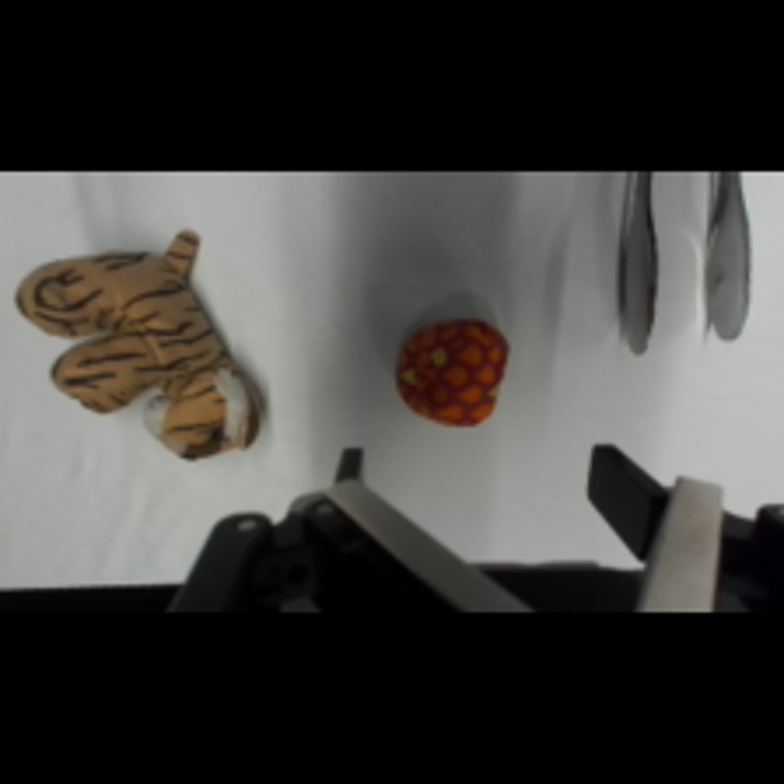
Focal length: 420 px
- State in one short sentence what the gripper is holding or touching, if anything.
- The gripper doesn't appear to be holding anything.
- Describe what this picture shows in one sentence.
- An open gripper faces a white surface with a striped tan soft toy on the left, a rounded red and orange patterned object in the middle, and two shiny grey elongated objects at the upper right.
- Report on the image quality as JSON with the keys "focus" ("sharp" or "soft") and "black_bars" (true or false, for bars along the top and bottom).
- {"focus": "soft", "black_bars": true}
- Width of the red ball at [453, 372] please.
- 6.3 cm
- Based on this photo, what's the distance between the red ball at [453, 372] and the tiger-striped tan soft toy at [141, 344]?
- 16.6 cm
